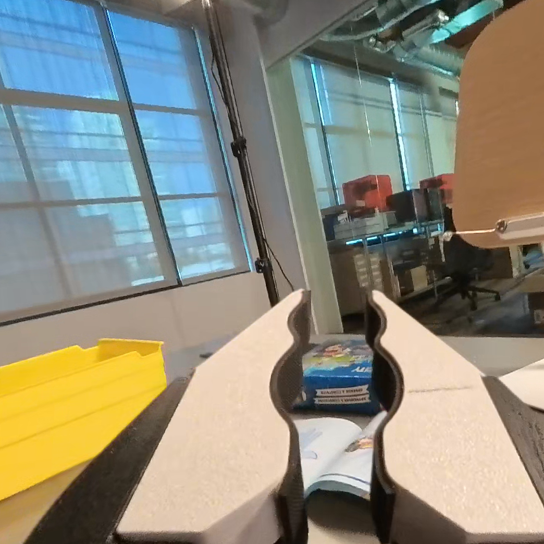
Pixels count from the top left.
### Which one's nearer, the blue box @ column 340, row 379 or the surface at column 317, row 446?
The surface at column 317, row 446

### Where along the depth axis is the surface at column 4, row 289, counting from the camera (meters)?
2.886 meters

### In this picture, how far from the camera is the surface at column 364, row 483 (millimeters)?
249 millimeters

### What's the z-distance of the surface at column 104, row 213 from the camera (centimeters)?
333.4 centimeters

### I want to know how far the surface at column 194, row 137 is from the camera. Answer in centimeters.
389.1 centimeters

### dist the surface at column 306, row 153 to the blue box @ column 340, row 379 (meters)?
3.748 meters

